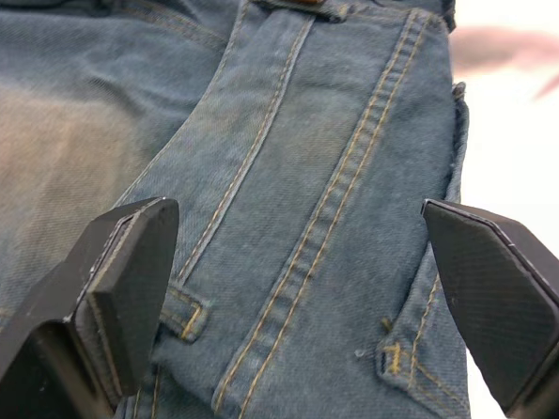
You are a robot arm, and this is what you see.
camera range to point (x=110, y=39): 20 centimeters
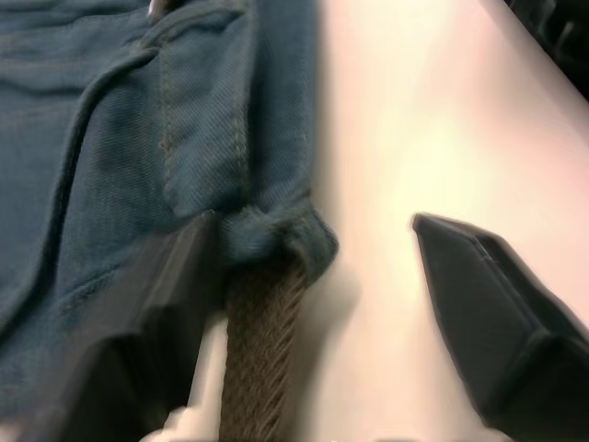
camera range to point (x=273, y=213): 10 centimeters
